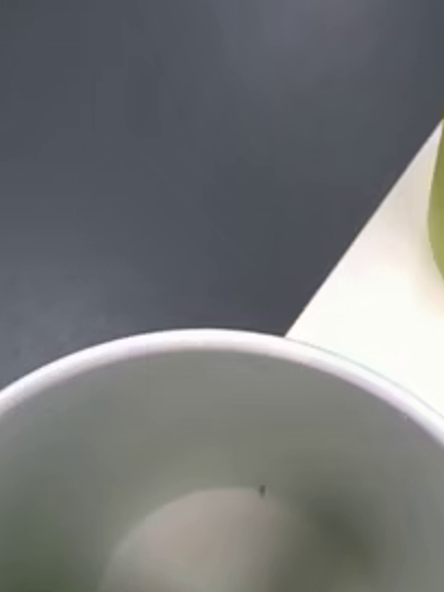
Which has the lower depth value, the gray bin near x=388, y=590 or point x=7, y=229?
The gray bin near x=388, y=590.
Distance between point x=323, y=101 and the gray bin near x=388, y=590 please
~1.05 meters.
In this photo, does point x=205, y=305 lie less than 3 meters from the point the shot was taken from?
Yes.
How far back from the lens is point x=127, y=99?
~1.36 meters.
